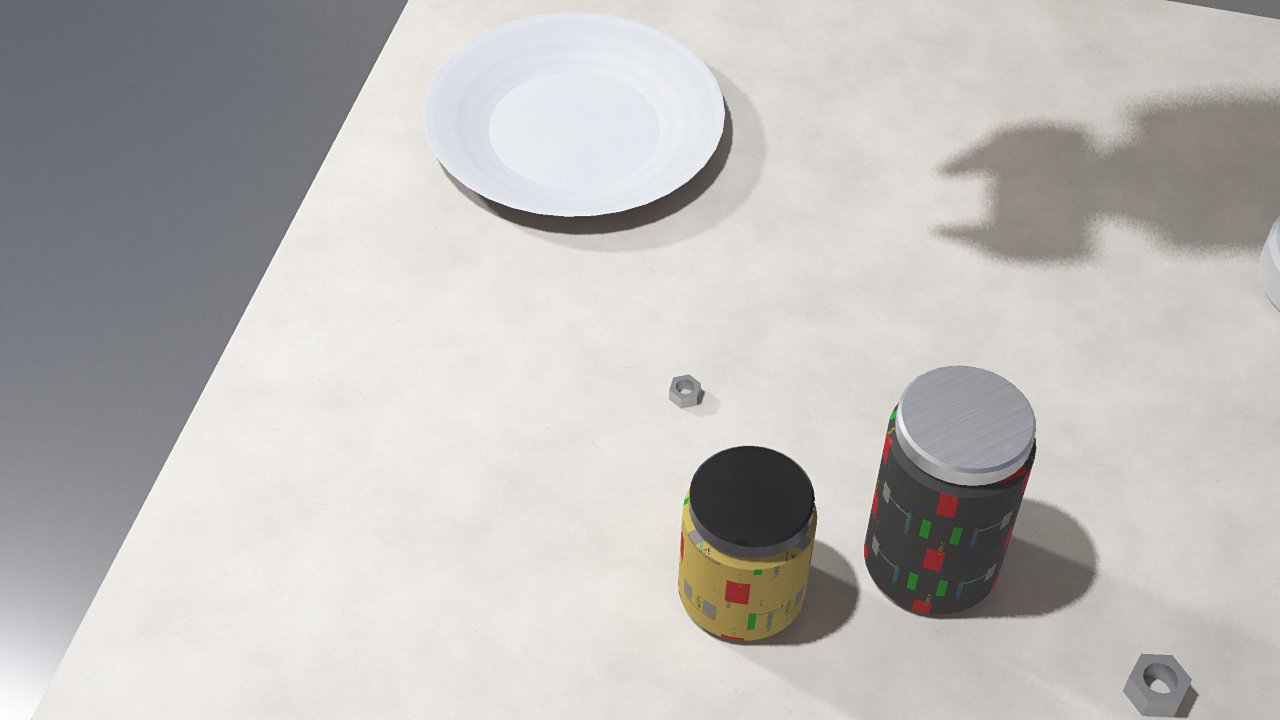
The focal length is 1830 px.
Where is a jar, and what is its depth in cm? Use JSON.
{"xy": [949, 488], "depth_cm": 101.9}
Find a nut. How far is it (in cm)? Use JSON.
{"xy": [1162, 672], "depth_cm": 108.4}
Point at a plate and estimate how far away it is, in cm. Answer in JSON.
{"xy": [573, 114], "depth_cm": 139.5}
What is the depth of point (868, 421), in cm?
121.3
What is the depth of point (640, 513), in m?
1.161
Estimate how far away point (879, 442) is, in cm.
120.2
